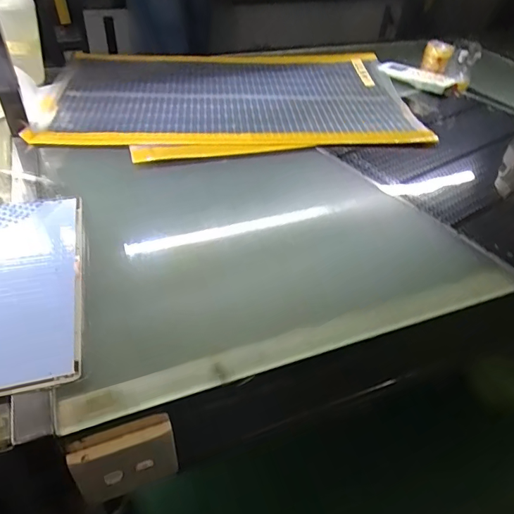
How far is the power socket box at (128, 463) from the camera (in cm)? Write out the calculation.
Edge pixels: (71, 475), (175, 441)
Physical size ≈ 9.7 cm
Size in the image = sqrt((175 - 71)^2 + (475 - 441)^2) = 109 px
Focal length ≈ 440 px
Distance from the camera = focal length * physical size / size in the image = 440 * 9.7 / 109 = 39.2 cm
